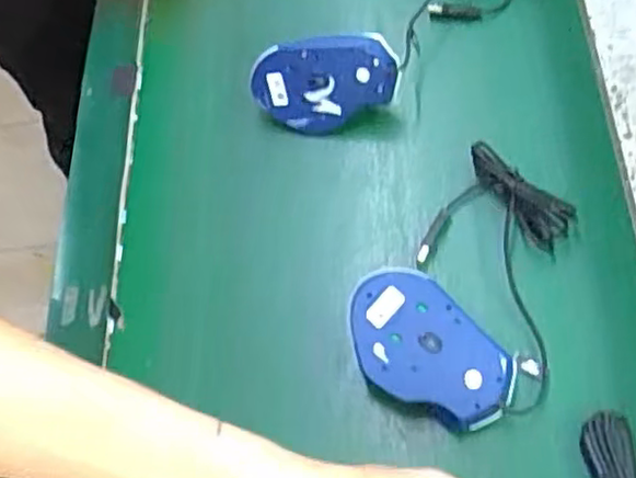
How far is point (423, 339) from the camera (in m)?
0.48
